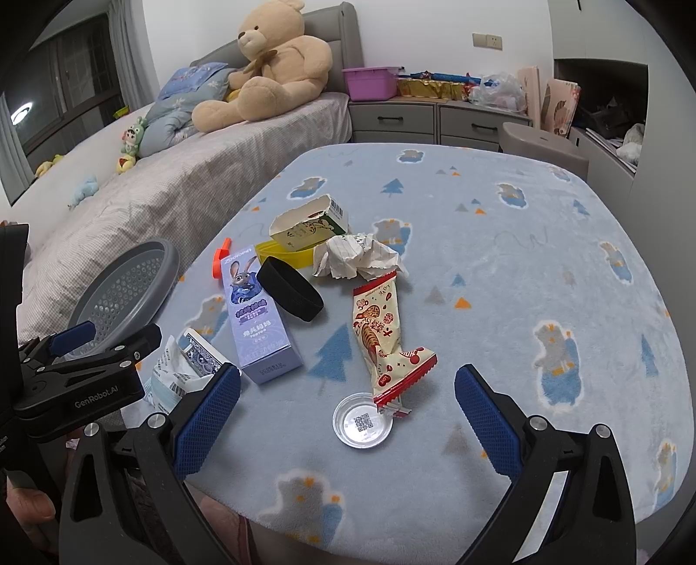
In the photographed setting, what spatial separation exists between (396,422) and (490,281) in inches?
6.57

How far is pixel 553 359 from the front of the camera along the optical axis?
176mm

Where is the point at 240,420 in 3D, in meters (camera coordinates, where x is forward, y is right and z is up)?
(0.181, -0.085, -0.102)

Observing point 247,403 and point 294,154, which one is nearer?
point 247,403

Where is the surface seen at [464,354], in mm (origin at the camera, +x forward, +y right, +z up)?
(197, 94, -51)

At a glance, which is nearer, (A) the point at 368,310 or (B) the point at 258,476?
(B) the point at 258,476

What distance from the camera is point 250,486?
0.14 m

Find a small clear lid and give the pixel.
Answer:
(363,419)

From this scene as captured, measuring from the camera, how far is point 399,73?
1144mm

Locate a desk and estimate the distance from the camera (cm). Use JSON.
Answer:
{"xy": [500, 269], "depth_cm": 25.3}

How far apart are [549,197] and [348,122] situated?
3.754 ft

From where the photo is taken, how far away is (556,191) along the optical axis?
0.36 meters

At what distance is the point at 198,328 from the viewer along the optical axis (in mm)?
251

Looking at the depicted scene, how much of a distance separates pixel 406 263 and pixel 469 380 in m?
0.19

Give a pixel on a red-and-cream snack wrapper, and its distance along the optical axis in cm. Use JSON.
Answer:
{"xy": [382, 338], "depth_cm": 19.1}

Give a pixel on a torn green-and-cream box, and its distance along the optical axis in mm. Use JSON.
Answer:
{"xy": [305, 226], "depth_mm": 260}

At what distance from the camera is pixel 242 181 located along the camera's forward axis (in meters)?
0.72

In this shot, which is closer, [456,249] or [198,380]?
[198,380]

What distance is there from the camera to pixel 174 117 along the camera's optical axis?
102.7 cm

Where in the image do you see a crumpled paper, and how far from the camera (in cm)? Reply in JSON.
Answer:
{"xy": [356, 257], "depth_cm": 23.5}

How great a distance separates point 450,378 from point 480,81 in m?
1.48

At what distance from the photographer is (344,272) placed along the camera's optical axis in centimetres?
23.6

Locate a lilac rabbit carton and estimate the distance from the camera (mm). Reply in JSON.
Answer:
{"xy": [256, 317], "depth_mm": 210}
